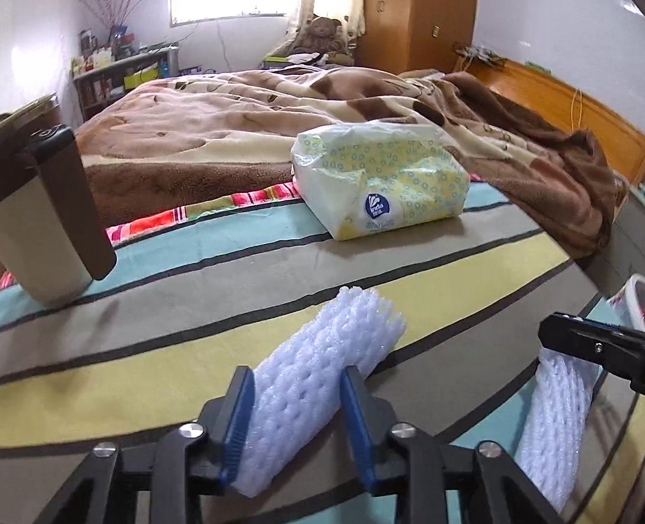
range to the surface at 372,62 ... 75 inches
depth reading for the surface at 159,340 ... 5 inches
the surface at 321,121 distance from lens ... 21 inches
